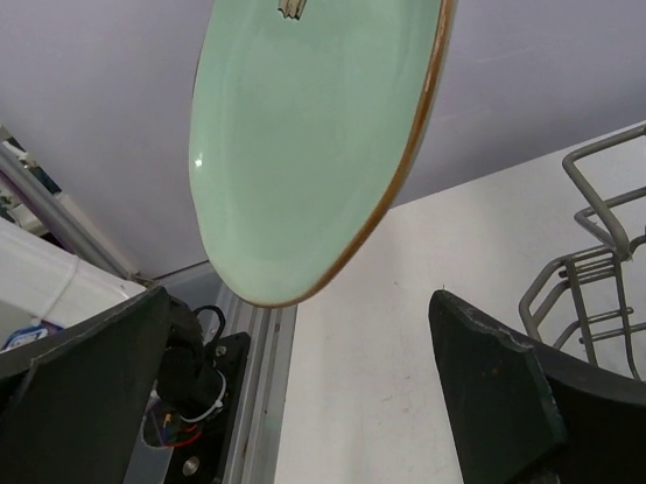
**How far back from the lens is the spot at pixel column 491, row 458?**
About 99 millimetres from the camera.

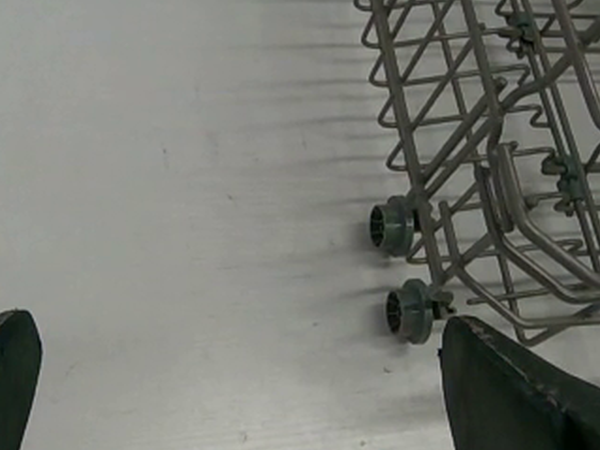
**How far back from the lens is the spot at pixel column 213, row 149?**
About 452 millimetres from the camera.

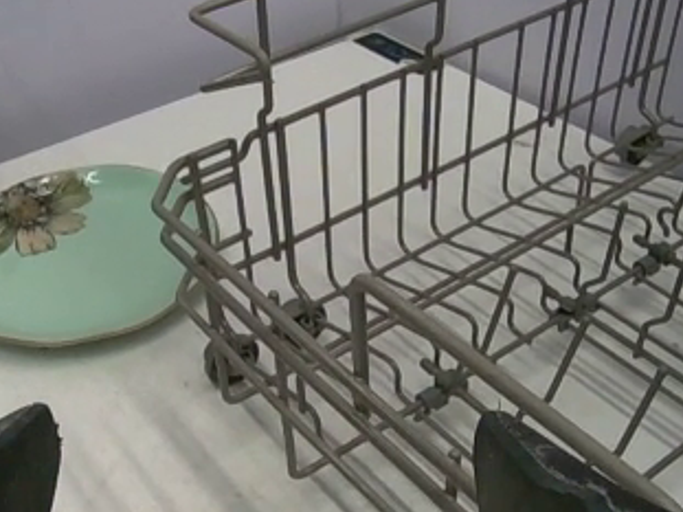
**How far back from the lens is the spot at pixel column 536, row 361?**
About 527 millimetres from the camera.

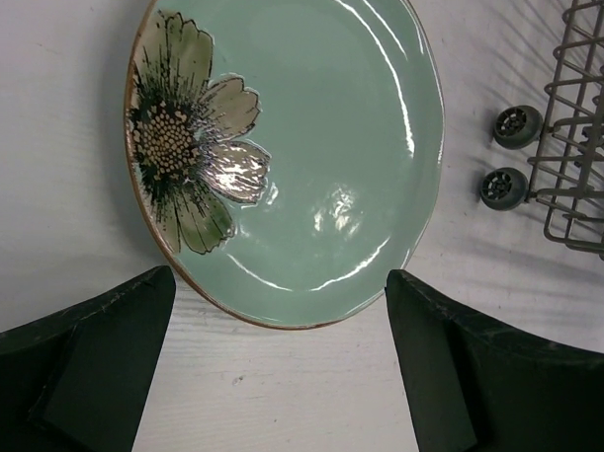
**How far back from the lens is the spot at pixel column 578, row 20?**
About 359 millimetres from the camera.

